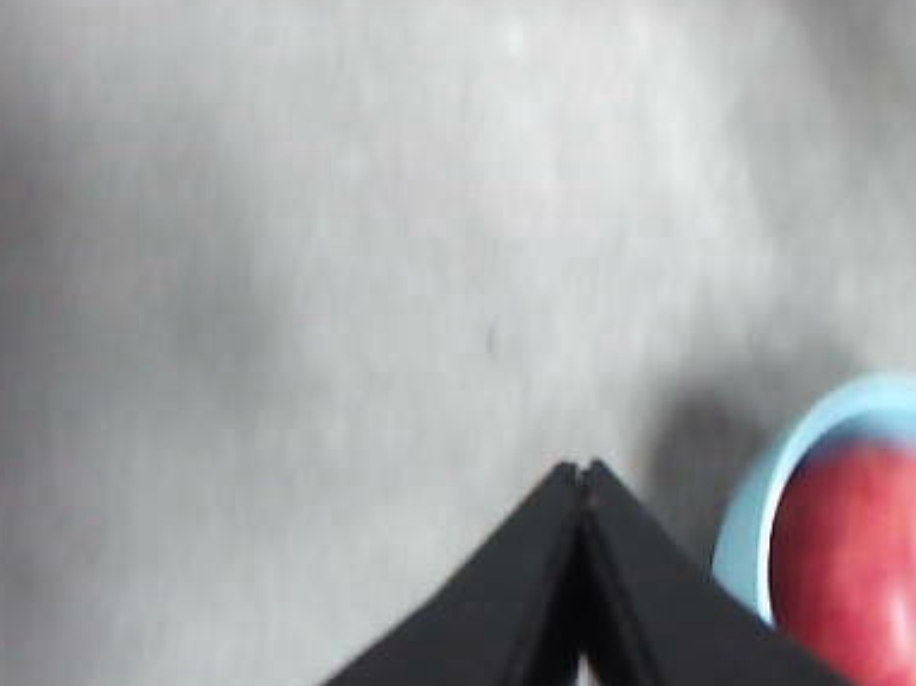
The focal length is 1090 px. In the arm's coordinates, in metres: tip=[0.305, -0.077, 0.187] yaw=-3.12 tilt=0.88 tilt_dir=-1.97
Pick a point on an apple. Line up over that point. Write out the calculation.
Apple: pixel (888, 562)
Where the gripper would land: (268, 665)
Gap right in the picture: about 0.145 m
Gap up in the picture: about 0.026 m
Picture right, in the arm's axes = (cos(yaw), sin(yaw)) = (cos(-3.12), sin(-3.12)) = (-1.000, -0.022)
Picture up, in the arm's axes = (-sin(yaw), cos(yaw)) = (0.022, -1.000)
Move = gap right * picture right + gap up * picture up = 0.145 * (-1.000, -0.022) + 0.026 * (0.022, -1.000) = (-0.144, -0.029) m
New position = tip + move = (0.305, -0.077) + (-0.144, -0.029) = (0.161, -0.106) m
Length of the move = sqrt((-0.144)^2 + (-0.029)^2) = 0.147 m
Lined up before the move (within 0.02 m)? 0.147 >= 0.02, so no
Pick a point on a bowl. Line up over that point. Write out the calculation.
Bowl: pixel (900, 408)
Where the gripper would land: (268, 665)
Gap right in the picture: about 0.170 m
Gap up in the picture: about 0.074 m
Picture right, in the arm's axes = (cos(yaw), sin(yaw)) = (cos(-3.12), sin(-3.12)) = (-1.000, -0.022)
Picture up, in the arm's axes = (-sin(yaw), cos(yaw)) = (0.022, -1.000)
Move = gap right * picture right + gap up * picture up = 0.170 * (-1.000, -0.022) + 0.074 * (0.022, -1.000) = (-0.168, -0.078) m
New position = tip + move = (0.305, -0.077) + (-0.168, -0.078) = (0.137, -0.155) m
Length of the move = sqrt((-0.168)^2 + (-0.078)^2) = 0.185 m
Lined up before the move (within 0.02 m)? 0.185 >= 0.02, so no
